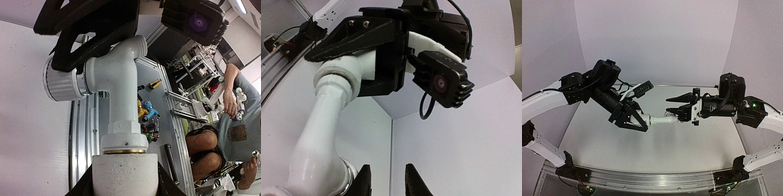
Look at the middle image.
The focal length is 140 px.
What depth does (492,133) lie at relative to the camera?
2.005 ft

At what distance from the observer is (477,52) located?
2.136ft

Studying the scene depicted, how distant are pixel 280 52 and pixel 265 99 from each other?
0.600 feet

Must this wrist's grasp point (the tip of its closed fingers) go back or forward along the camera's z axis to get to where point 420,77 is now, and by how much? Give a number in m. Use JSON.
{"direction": "forward", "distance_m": 0.033}

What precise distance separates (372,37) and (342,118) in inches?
20.80

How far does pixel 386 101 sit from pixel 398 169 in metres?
0.438

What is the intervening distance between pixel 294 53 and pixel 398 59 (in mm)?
476

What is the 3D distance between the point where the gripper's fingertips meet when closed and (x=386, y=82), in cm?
8.8

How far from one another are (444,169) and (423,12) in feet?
2.392

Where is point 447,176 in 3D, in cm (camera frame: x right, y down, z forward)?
(30.7, 40.6, 61.0)

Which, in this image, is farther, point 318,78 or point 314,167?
point 318,78

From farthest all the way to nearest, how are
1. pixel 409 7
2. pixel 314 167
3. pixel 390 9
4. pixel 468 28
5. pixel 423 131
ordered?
pixel 423 131 → pixel 409 7 → pixel 468 28 → pixel 390 9 → pixel 314 167

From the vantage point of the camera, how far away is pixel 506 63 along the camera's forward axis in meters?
0.664

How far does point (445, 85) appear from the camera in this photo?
0.104 meters

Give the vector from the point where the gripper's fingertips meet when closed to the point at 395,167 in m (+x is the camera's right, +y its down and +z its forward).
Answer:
(0.039, 0.371, 0.691)

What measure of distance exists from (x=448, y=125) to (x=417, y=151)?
247 millimetres

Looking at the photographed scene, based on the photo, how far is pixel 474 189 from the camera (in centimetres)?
48.7

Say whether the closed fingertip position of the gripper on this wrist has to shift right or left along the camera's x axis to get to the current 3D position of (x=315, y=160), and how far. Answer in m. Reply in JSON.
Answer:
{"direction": "left", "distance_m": 0.035}

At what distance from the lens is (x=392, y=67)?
14.4 centimetres

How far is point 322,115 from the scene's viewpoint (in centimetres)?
6.8

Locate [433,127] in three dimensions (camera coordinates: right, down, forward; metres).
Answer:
(0.289, 0.186, 0.855)

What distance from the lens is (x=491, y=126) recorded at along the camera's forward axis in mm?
639

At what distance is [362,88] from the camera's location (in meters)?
0.136

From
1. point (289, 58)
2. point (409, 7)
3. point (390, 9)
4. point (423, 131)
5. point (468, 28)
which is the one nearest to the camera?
point (390, 9)

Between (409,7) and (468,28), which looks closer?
(468,28)

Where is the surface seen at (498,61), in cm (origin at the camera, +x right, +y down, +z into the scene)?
(68.5, -22.9, 66.6)

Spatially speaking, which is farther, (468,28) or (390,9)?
(468,28)
